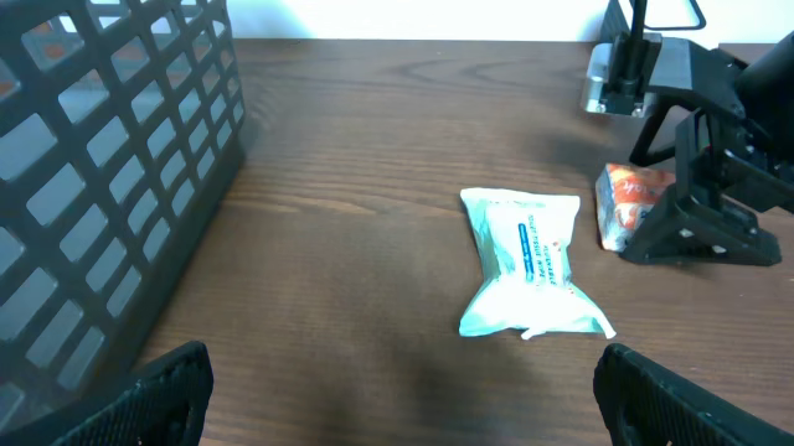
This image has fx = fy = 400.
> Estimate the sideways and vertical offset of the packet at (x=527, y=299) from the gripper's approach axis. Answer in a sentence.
The gripper should go 7.1 centimeters right and 6.2 centimeters down.
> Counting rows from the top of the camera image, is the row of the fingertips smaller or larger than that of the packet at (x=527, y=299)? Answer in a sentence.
The row number is larger for the fingertips.
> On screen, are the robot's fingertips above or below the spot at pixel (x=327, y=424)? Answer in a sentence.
In the 2D image, the robot's fingertips are above the spot at pixel (x=327, y=424).
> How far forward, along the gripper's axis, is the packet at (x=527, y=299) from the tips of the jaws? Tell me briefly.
Roughly 10.9 centimeters.
